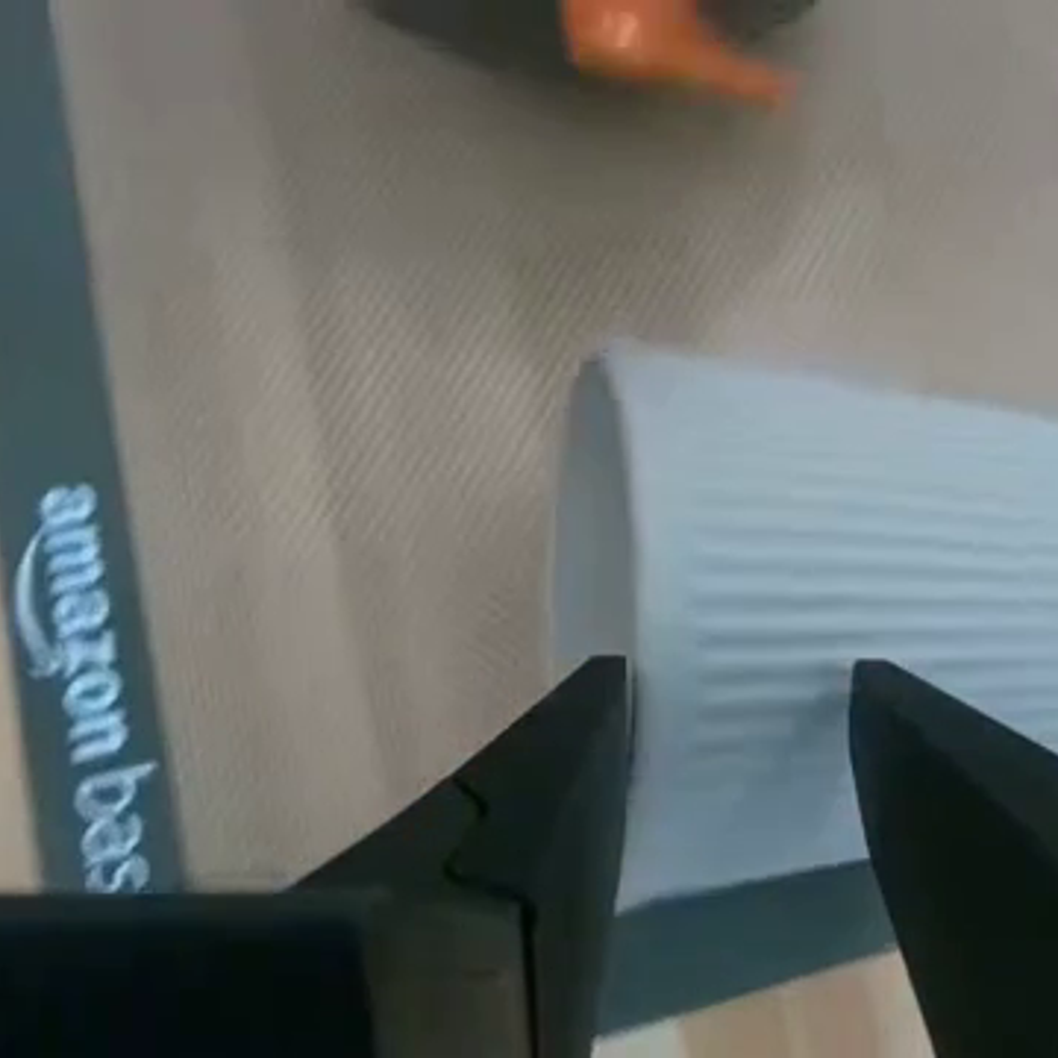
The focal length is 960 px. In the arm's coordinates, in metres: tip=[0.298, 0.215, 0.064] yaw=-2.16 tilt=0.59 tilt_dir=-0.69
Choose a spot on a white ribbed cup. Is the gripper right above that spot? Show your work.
White ribbed cup: pixel (815, 524)
Going straight down, the gripper lands at: (745, 698)
Offset right in the image ≈ 0.009 m
Offset up in the image ≈ 0.022 m
Image right, in the arm's axes = (cos(yaw), sin(yaw)) = (cos(-2.16), sin(-2.16)) = (-0.556, -0.831)
Image up, in the arm's axes = (-sin(yaw), cos(yaw)) = (0.831, -0.556)
Move = offset right × image right + offset up × image up = 0.009 × (-0.556, -0.831) + 0.022 × (0.831, -0.556) = (0.013, -0.020) m
New position = tip + move = (0.298, 0.215) + (0.013, -0.020) = (0.311, 0.195) m
Length of the move = √(0.013² + (-0.020)²) = 0.024 m
Lined up (within 0.02 m)? 0.024 ≥ 0.02, so no
